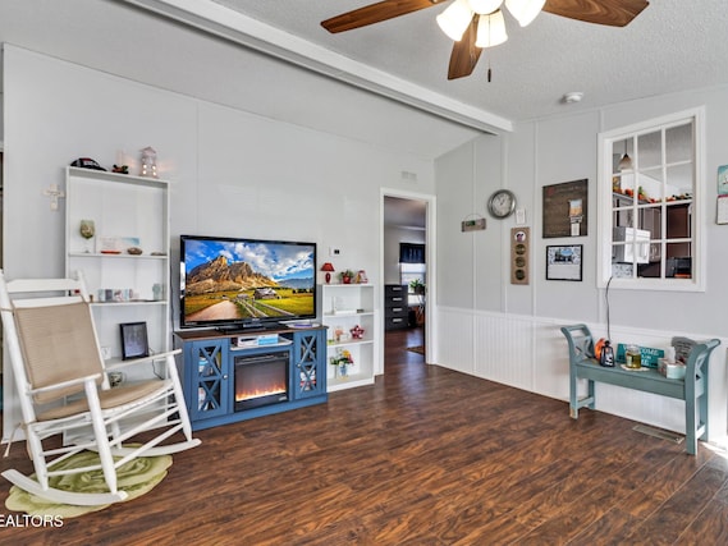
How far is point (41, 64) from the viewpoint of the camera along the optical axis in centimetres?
270

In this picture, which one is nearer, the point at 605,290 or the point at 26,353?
the point at 26,353

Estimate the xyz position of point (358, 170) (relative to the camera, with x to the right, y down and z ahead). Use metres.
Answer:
(-0.06, -1.14, 4.36)

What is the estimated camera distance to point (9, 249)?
2.64 m

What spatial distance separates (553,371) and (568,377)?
0.14m

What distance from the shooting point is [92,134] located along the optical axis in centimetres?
291

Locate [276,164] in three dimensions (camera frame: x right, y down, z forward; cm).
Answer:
(-85, -106, 378)

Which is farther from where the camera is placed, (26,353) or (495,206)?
(495,206)

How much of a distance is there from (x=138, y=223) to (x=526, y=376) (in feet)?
12.5

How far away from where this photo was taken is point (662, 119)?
10.3 ft

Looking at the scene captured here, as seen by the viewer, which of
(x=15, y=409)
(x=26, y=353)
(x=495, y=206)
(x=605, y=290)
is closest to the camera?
(x=26, y=353)

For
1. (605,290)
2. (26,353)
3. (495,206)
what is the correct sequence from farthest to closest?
1. (495,206)
2. (605,290)
3. (26,353)

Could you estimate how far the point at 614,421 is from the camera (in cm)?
316

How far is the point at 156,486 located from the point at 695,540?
2648mm

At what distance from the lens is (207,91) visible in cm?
324

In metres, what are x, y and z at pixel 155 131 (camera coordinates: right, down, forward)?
(-1.70, -1.16, 3.15)

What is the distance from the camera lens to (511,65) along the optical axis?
295 cm

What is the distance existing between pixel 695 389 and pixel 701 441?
1.57 feet

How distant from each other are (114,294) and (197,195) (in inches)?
40.9

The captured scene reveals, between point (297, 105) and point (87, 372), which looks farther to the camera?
point (297, 105)

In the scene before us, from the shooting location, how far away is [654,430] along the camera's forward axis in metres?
3.00

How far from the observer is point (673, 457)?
2.58 meters

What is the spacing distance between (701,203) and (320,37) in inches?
118
